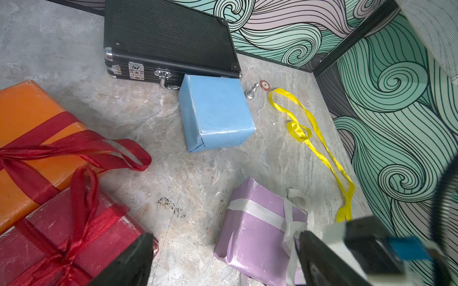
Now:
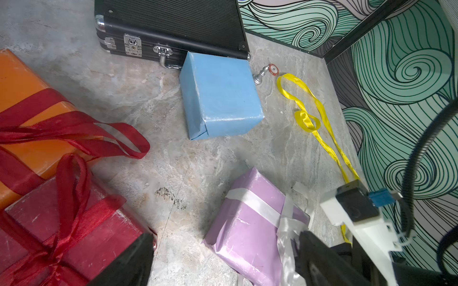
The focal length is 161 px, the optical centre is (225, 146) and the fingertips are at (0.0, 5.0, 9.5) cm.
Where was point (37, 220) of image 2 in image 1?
[53, 226]
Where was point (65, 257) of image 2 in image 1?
[77, 260]
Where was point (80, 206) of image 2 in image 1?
[91, 214]
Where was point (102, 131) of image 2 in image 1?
[110, 147]
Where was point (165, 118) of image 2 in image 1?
[165, 133]
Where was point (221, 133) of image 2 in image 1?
[217, 145]
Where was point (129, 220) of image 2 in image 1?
[133, 225]
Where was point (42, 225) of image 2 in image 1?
[57, 230]
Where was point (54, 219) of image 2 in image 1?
[68, 225]
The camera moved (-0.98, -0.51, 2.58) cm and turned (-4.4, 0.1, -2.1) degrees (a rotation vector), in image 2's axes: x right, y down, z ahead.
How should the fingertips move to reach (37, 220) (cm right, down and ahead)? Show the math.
Same point in image 1: (53, 226)
Lens distortion: small
Corrected for the turn = (53, 226) rotated by (4.4, -0.1, 2.1) degrees = (56, 205)
Shift in x = 56 - 37 = 19 px
Pixels from centre = 56 - 225 = -169 px
Depth = (focal length * move right - pixels from centre * move ahead) / shift = (161 * (-0.98) - (-169) * 2.58) / 19 = (-157.78 - (-436.02)) / 19 = 278.24 / 19 = 14.6 cm
Right of the camera: about -17.2 cm
Down from the camera: about 6.3 cm
Offset = (right, down, depth) - fingertips = (-17.2, 6.3, 14.6) - (0.0, 5.0, 9.5) = (-17.2, 1.3, 5.1) cm
If I closed now, would that point be between the fingertips? no
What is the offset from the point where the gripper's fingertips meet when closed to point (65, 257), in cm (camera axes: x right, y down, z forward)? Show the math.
Same point in image 1: (77, 260)
Lens distortion: small
Corrected for the turn = (77, 260) rotated by (4.4, -0.1, 2.1) degrees = (80, 237)
Shift in y = 237 - 257 = -20 px
Pixels from centre = 237 - 146 = 91 px
Depth = (focal length * move down - pixels from centre * move ahead) / shift = (161 * (-0.51) - 91 * 2.58) / (-20) = (-82.11 - 234.78) / (-20) = -316.89 / (-20) = 15.8 cm
Right of the camera: about -15.8 cm
Down from the camera: about 10.3 cm
Offset = (right, down, depth) - fingertips = (-15.8, 10.3, 15.8) - (0.0, 5.0, 9.5) = (-15.8, 5.3, 6.3) cm
If I closed now, would that point be between the fingertips? no
